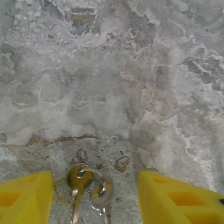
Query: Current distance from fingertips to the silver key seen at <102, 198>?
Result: I'd put it at 0.5 inches.
